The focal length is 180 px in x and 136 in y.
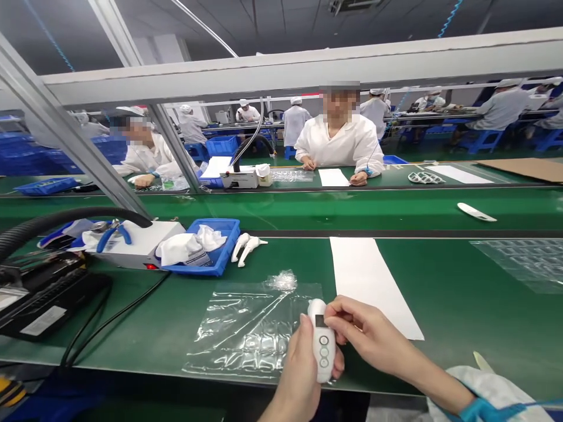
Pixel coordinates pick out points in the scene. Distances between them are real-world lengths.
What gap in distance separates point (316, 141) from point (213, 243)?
2.921 ft

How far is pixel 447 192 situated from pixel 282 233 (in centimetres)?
73.0

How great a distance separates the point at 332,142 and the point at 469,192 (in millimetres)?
665

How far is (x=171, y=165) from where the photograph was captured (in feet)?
3.191

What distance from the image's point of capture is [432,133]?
425.9 centimetres

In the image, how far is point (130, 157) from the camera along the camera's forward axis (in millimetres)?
1257

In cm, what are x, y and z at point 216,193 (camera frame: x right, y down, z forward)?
(-31.2, -11.3, 87.6)

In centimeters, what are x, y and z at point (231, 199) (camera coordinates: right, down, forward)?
(-25.3, -7.7, 91.2)

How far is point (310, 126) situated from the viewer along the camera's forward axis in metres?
1.013

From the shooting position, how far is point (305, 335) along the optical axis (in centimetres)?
25.4

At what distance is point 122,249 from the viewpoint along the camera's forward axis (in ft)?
1.322

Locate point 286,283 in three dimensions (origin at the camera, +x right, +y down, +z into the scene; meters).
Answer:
(0.011, 0.209, 0.402)

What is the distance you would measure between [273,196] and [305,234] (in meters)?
0.469

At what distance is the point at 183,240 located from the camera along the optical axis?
0.379 metres

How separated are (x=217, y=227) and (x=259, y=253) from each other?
0.173 metres

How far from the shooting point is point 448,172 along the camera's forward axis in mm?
920

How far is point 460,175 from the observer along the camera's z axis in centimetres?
87.9

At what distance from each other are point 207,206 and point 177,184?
0.211 meters
